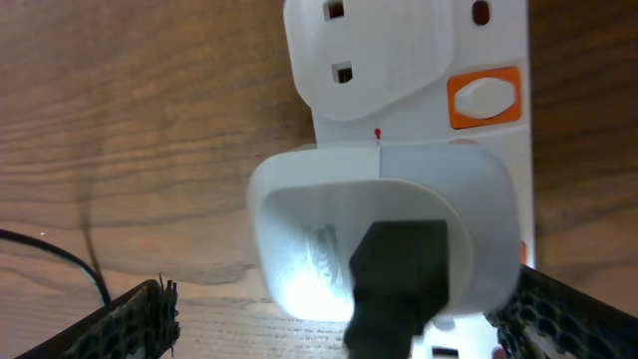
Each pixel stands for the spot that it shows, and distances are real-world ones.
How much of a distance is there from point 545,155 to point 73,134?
227mm

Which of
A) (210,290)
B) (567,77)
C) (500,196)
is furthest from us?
(210,290)

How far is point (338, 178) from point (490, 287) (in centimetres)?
4.4

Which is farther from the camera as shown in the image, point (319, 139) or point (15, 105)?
point (15, 105)

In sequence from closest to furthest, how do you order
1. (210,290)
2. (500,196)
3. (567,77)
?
(500,196) → (567,77) → (210,290)

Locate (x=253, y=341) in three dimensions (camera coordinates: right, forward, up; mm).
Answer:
(-34, 175, -89)

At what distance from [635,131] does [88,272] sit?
275 mm

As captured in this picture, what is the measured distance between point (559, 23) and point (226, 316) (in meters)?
0.194

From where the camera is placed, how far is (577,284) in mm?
123

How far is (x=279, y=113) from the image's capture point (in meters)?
0.141

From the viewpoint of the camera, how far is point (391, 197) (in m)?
0.073

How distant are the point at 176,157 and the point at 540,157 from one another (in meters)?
0.157

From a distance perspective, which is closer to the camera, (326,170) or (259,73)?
(326,170)

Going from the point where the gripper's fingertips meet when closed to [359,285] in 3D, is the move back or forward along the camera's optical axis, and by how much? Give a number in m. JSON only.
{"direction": "back", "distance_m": 0.048}

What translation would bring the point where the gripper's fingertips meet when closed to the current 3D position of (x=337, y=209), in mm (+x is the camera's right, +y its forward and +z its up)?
(5, -16, 27)

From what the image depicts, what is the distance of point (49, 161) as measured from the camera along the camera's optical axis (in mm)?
189

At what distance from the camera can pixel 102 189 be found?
7.17 inches

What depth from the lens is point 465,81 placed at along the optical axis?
90mm

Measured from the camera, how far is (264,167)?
0.087 m

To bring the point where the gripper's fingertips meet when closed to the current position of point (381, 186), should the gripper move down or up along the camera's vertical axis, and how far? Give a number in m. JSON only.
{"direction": "up", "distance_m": 0.033}

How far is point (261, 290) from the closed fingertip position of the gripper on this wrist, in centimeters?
7.9

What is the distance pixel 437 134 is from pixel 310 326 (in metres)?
0.116

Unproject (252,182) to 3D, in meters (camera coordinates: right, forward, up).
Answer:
(-0.018, 0.091, -0.001)

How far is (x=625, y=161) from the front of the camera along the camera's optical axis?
0.107m

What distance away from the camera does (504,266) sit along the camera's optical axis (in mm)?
73

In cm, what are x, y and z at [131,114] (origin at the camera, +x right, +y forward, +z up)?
(-9.4, 16.4, 3.3)
